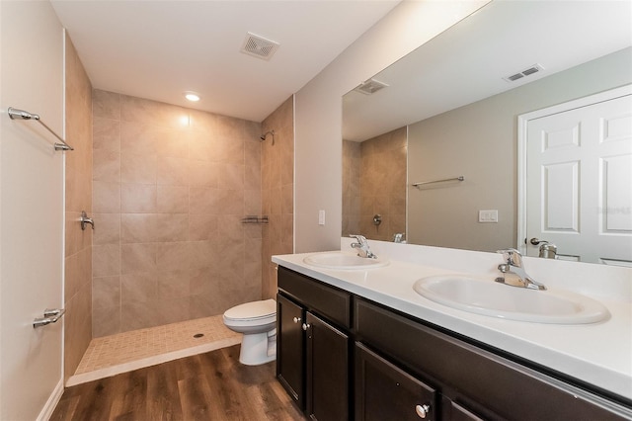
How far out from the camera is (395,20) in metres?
1.53

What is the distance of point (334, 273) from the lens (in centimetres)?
126

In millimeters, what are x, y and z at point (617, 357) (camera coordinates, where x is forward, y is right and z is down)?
(497, 565, 275)

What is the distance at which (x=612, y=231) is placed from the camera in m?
0.84

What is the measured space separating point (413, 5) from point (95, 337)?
141 inches

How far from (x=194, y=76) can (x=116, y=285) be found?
6.82ft

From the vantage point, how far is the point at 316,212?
2252 millimetres

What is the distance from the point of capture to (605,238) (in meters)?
0.85

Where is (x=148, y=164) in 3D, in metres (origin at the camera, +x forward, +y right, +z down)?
(2.69, -1.70, -0.47)

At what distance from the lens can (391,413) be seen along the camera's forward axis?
2.97ft

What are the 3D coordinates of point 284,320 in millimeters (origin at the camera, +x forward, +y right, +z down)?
(1666, -195, 692)

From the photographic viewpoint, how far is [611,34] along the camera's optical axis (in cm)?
84

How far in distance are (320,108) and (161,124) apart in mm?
1735

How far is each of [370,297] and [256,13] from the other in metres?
1.69

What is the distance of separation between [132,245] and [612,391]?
319cm

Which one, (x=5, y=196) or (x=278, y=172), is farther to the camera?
(x=278, y=172)

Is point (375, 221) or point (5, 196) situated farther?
point (375, 221)

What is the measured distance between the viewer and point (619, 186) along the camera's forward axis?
822mm

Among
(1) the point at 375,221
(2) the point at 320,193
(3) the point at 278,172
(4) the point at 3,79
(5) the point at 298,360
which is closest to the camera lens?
(4) the point at 3,79

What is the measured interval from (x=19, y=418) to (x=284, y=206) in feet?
6.93

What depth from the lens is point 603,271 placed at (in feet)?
2.79

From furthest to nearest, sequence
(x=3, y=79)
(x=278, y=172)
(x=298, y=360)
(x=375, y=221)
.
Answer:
(x=278, y=172)
(x=375, y=221)
(x=298, y=360)
(x=3, y=79)

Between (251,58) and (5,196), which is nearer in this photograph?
(5,196)
